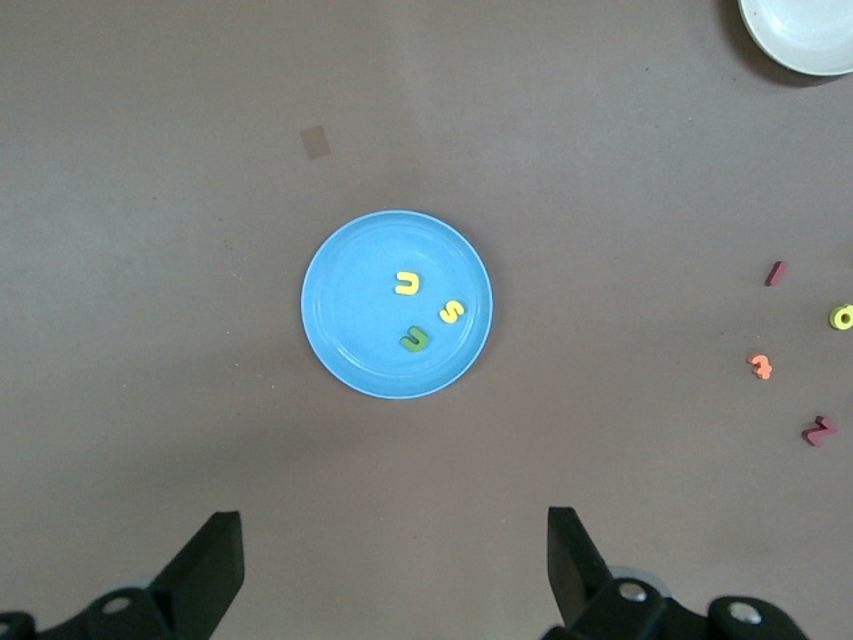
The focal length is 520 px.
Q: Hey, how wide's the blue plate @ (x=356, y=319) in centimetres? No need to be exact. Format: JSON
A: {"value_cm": 20}
